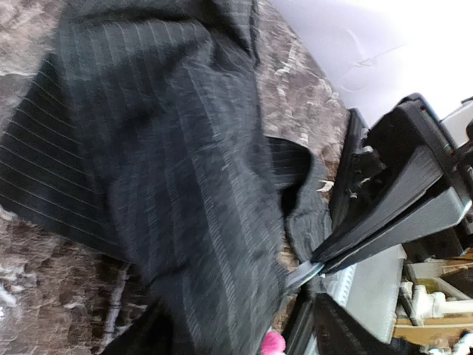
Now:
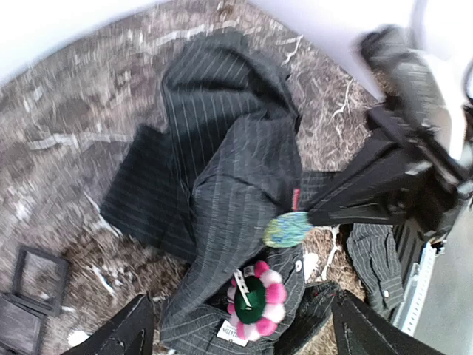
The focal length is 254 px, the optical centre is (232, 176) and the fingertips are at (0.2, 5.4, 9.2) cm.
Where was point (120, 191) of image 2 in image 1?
[12, 152]
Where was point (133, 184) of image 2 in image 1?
[29, 142]
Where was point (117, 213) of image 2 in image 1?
[5, 186]
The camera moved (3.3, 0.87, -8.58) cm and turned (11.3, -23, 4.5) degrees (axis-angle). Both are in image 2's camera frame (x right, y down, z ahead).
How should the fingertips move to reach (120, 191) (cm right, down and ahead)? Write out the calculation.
Match in image 1: (12, 152)
Lens distortion: too large to triangulate
Depth by eye ≈ 29.1 cm
Right of the camera ≈ -13.7 cm
Down from the camera ≈ 1.9 cm
From the fingertips = (right, down, depth) - fingertips = (-13.7, 1.9, 29.1) - (0.2, 5.4, 9.2) = (-13.9, -3.5, 19.9) cm
Would closing now pinch that exact spot? no
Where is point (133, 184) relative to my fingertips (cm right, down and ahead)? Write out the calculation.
Match in image 1: (29, 142)
Lens distortion: too large to triangulate
Depth by eye ≈ 30.2 cm
Right of the camera ≈ -12.4 cm
Down from the camera ≈ 1.0 cm
From the fingertips = (right, down, depth) - fingertips = (-12.4, 1.0, 30.2) - (0.2, 5.4, 9.2) = (-12.6, -4.4, 21.0) cm
Would closing now pinch that exact spot? no
